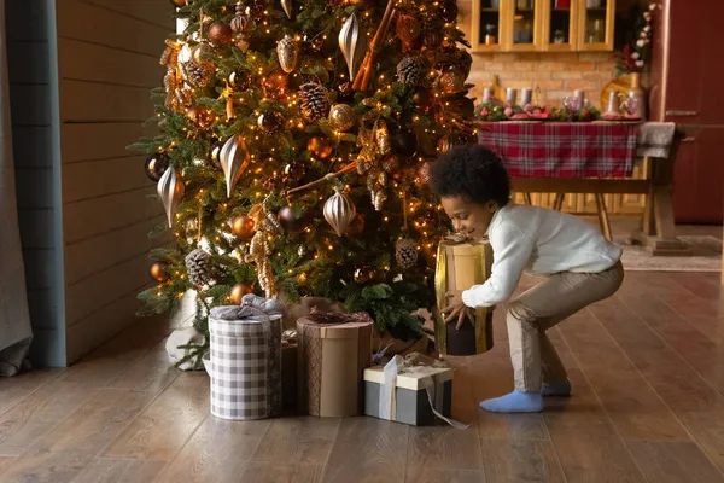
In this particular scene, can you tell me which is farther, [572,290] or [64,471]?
[572,290]

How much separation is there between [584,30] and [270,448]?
672cm

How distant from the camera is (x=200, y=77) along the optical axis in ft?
11.8

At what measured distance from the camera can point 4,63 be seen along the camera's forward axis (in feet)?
11.4

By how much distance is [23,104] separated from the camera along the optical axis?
12.2 feet

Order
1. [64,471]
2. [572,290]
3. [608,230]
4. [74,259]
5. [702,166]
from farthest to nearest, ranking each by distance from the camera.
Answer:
[702,166], [608,230], [74,259], [572,290], [64,471]

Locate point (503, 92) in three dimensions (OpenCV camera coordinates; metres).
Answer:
(1.25, -1.31, 9.05)

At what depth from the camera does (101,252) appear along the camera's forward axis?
4246mm

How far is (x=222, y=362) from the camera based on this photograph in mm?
3135

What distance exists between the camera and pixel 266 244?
3545 millimetres

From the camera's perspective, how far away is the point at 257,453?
112 inches

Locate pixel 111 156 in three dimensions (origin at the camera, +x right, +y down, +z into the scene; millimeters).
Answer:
(-1059, -360, 4355)

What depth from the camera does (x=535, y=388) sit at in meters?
3.27

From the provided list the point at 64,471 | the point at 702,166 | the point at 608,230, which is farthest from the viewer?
the point at 702,166

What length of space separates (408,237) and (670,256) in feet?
11.7

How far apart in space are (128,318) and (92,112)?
983 millimetres

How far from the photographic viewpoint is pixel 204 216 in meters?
3.72

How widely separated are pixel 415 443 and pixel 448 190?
2.49 ft

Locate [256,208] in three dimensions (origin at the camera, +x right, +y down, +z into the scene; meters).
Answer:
(-0.36, -0.11, 3.55)

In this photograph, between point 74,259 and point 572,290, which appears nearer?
point 572,290

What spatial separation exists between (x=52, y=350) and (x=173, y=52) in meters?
1.19

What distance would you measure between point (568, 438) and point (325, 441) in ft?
2.34

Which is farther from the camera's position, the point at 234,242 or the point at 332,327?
the point at 234,242
